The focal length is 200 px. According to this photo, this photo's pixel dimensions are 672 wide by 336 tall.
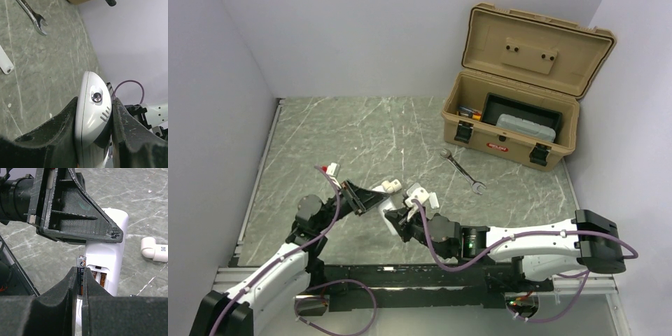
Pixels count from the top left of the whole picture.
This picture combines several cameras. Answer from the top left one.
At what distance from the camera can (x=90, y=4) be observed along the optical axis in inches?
30.18

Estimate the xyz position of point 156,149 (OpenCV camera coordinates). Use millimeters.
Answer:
(13, 12, 36)

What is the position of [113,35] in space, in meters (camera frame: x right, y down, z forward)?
(0.116, -0.188, 0.772)

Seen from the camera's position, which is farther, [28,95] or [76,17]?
[76,17]

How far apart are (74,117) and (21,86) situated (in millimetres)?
276

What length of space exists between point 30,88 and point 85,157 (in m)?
0.29

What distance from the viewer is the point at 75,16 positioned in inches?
27.45

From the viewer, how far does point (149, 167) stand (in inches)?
1.53

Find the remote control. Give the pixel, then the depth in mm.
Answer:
(90, 120), 105 mm

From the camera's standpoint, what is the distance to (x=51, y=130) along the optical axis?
8.8cm

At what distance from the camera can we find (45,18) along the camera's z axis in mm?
504

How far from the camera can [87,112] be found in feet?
0.35

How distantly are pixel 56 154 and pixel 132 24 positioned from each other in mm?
736

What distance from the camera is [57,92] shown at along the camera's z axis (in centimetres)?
46.6

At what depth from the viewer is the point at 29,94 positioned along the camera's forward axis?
37.7cm

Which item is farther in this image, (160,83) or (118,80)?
(118,80)

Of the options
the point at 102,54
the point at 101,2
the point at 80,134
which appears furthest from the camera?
the point at 102,54

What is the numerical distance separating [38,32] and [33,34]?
2.2 centimetres
